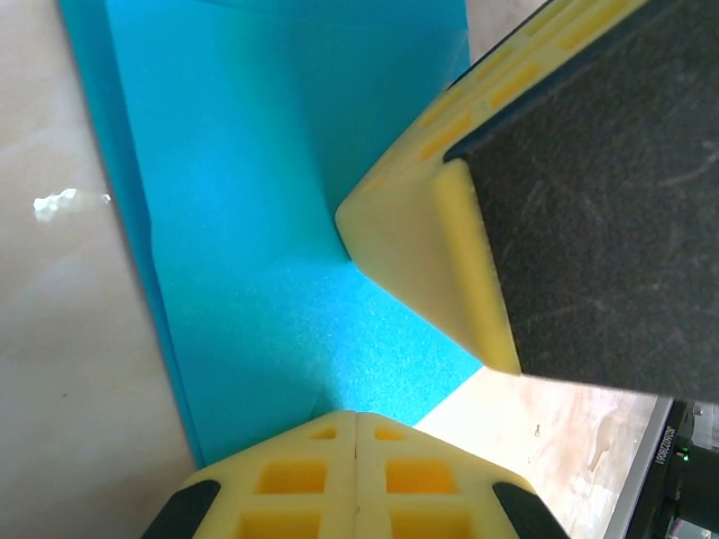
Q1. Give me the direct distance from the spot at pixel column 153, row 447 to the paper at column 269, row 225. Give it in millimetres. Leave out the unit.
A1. 40

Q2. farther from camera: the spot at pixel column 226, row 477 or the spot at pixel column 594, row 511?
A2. spot at pixel column 594, row 511

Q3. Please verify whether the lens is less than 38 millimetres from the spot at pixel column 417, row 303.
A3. no

